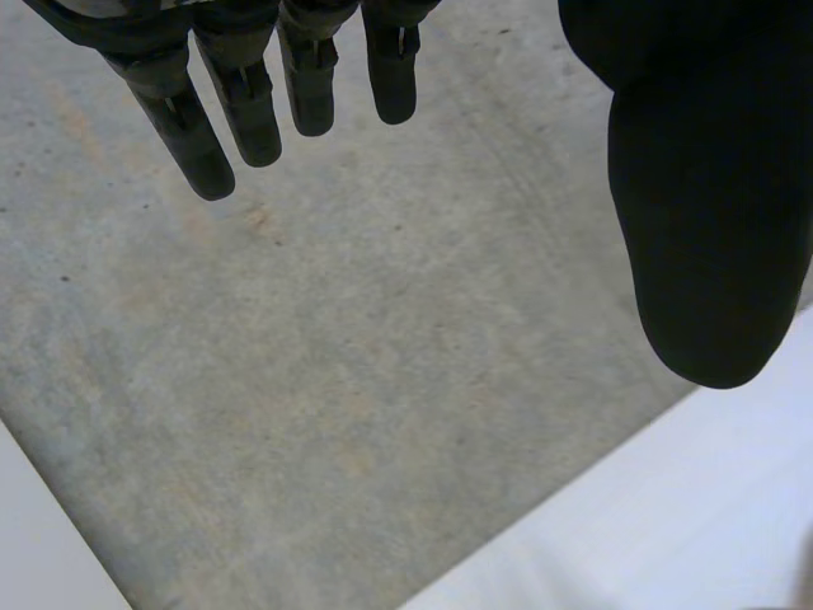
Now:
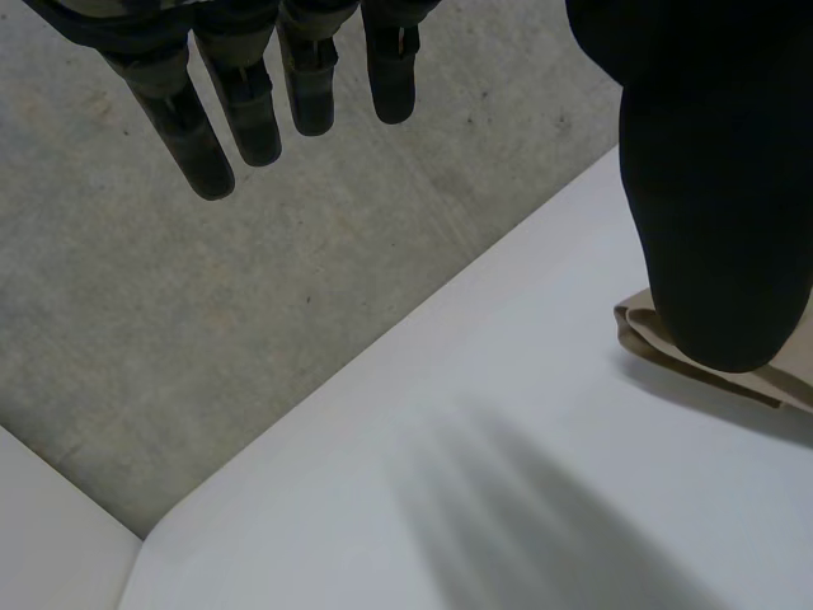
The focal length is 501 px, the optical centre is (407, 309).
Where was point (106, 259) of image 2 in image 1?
[239, 379]
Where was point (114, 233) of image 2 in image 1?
[252, 350]
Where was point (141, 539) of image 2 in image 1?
out of view
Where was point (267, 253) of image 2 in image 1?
[416, 381]
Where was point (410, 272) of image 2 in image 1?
[591, 414]
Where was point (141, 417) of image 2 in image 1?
[251, 572]
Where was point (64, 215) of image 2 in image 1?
[205, 328]
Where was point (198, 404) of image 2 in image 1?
[318, 564]
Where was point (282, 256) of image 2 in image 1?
[434, 385]
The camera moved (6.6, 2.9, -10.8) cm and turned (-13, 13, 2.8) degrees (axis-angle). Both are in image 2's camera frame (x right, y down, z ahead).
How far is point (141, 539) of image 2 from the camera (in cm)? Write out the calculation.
In image 1: out of view, so can't triangulate
Depth by eye ≈ 63.1 cm
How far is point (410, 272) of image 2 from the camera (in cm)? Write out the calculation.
In image 1: (591, 414)
Lens distortion: small
Corrected for the turn = (591, 414) rotated by (13, -13, -2.8) degrees = (469, 290)
Shift in x = 469 − 410 = 59 px
Pixels from centre = 469 − 407 = 62 px
Depth = (focal length × move right − pixels from centre × move ahead) ÷ shift = (501 × 6.6 − 62 × (-10.8)) ÷ 59 = (3306.6 − (-669.6)) ÷ 59 = 3976.2 ÷ 59 = 67.4 cm
